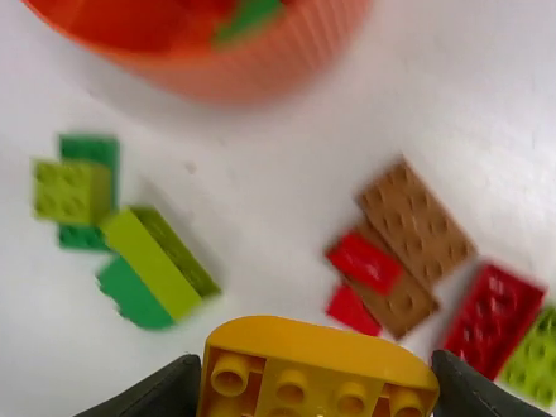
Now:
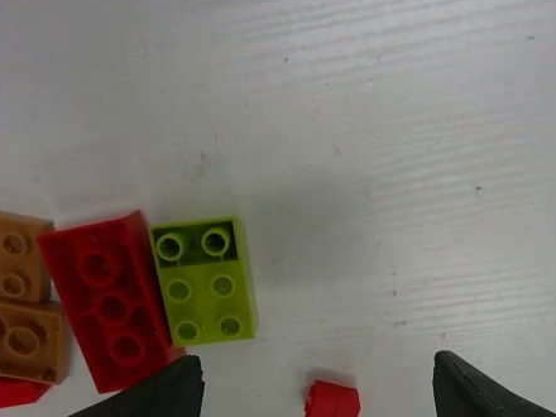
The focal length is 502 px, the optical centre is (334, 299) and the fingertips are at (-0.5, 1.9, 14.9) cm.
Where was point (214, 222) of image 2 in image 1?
out of view
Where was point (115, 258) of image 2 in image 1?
[517, 306]
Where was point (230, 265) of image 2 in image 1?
out of view
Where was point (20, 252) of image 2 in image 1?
[451, 255]
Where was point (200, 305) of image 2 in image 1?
[539, 368]
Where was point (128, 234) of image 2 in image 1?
[537, 299]
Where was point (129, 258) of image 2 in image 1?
[525, 312]
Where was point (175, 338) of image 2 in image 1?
[506, 375]
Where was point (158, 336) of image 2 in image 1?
[495, 364]
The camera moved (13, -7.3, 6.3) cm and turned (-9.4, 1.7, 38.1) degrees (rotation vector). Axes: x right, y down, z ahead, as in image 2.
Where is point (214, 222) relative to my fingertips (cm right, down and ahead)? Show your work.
Same point in image 1: out of view, so can't triangulate
Depth by eye ~ 17.6 cm
Right of the camera = (x - centre x) * depth / focal length = (214 - 334) * 17.6 / 502 = -4.2 cm
Down from the camera = (y - centre y) * depth / focal length = (222 - 299) * 17.6 / 502 = -2.7 cm
From the fingertips = (right, down, depth) - fingertips = (-4.2, -2.7, 17.6) - (-0.5, 1.9, 14.9) = (-3.7, -4.6, 2.7) cm
If I closed now, would that point be between the fingertips? no
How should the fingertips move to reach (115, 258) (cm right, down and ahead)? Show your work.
Same point in image 1: (517, 306)
Lens distortion: small
Corrected for the turn = (517, 306) rotated by (9.4, -1.7, -38.1) degrees = (444, 117)
Disparity in x = 444 - 115 = 329 px
Pixels from centre = 444 - 334 = 110 px
Depth = (focal length * move right - pixels from centre * move ahead) / disparity = (502 * 13 - 110 * 6.3) / 329 = (6526 - 693) / 329 = 5833 / 329 = 17.7 cm
Right of the camera = (x - centre x) * depth / focal length = (115 - 334) * 17.7 / 502 = -7.7 cm
Down from the camera = (y - centre y) * depth / focal length = (258 - 299) * 17.7 / 502 = -1.4 cm
From the fingertips = (right, down, depth) - fingertips = (-7.7, -1.4, 17.7) - (-0.5, 1.9, 14.9) = (-7.2, -3.3, 2.8) cm
If I closed now, would that point be between the fingertips? no
